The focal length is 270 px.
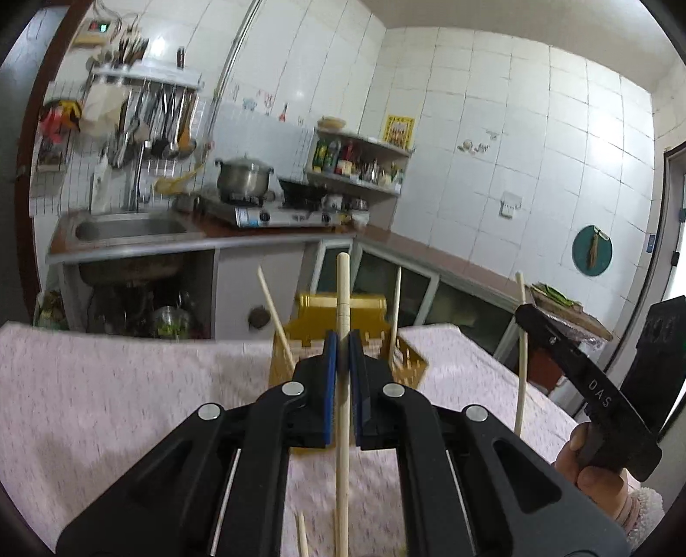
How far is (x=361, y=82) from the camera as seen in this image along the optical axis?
184.6 centimetres

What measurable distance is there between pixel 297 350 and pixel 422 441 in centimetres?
23.9

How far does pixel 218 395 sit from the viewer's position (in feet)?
0.967

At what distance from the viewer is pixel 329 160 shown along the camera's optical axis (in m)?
1.788

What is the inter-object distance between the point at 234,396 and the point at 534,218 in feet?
6.288

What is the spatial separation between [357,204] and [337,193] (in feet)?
0.590

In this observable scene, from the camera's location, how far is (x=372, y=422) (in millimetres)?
71

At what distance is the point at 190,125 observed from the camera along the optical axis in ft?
3.224

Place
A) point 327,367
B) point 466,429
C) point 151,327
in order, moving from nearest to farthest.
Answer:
point 466,429, point 327,367, point 151,327

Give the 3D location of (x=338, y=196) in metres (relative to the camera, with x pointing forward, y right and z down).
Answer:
(2.004, -0.033, -0.635)

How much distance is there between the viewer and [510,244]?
157.4cm

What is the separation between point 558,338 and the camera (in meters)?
0.137

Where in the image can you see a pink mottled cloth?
[126, 386]

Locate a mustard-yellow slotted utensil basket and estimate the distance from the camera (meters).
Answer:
[373, 326], 0.312 meters

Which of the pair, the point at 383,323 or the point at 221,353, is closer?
the point at 383,323

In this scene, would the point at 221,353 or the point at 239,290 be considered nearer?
the point at 221,353

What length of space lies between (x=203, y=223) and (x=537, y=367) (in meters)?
1.875

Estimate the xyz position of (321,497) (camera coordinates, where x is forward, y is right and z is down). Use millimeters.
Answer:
(203, -22, 222)

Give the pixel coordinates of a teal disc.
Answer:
[592, 256]

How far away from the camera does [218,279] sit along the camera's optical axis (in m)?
0.974
